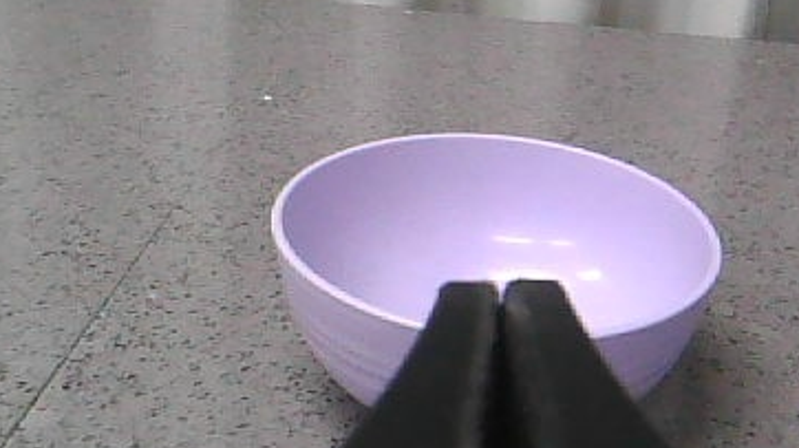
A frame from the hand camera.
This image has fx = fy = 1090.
Operator: Side of the lavender bowl at x=389, y=219 with respect to the end effector: left or right?
Robot: Left.
Operator: From the fingertips, how far forward (along the gripper axis) is the lavender bowl at x=389, y=219? Roughly is fine.
Robot: Around 9 in.
